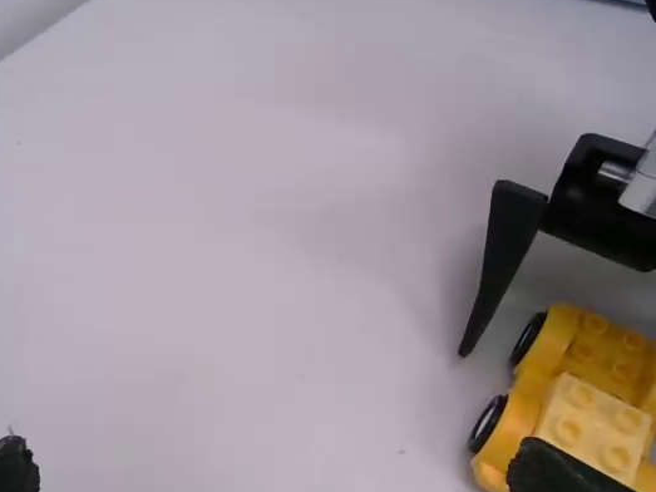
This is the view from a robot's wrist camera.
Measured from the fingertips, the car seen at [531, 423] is 0.129 m away.
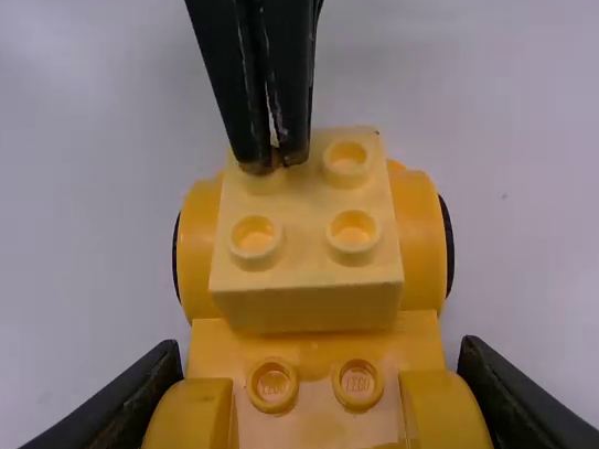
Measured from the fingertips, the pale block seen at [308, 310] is 0.024 m away.
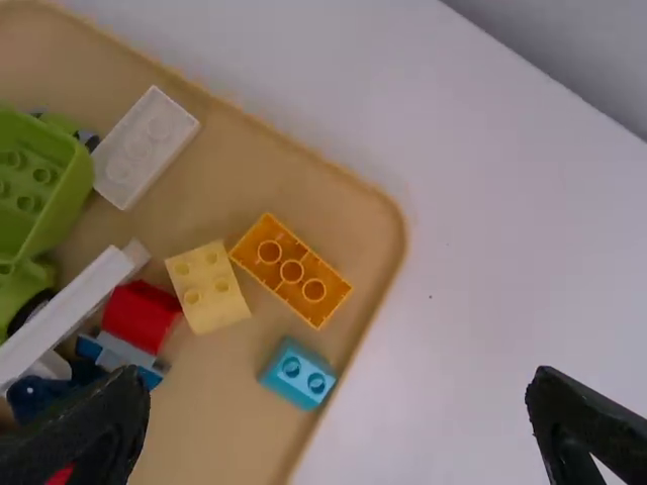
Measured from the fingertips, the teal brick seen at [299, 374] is 0.121 m away.
